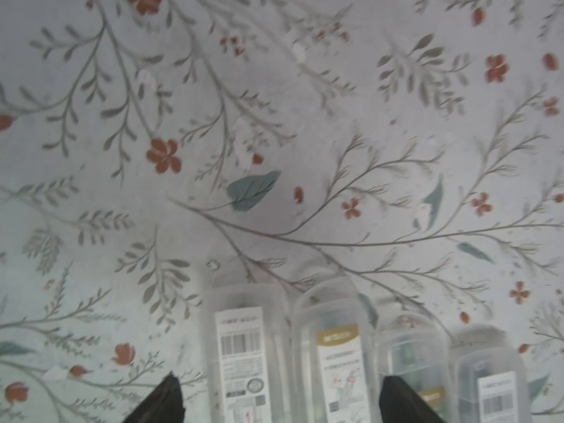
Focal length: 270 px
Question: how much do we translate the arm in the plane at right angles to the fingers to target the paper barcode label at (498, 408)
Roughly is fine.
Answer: Right 5 inches; down 3 inches.

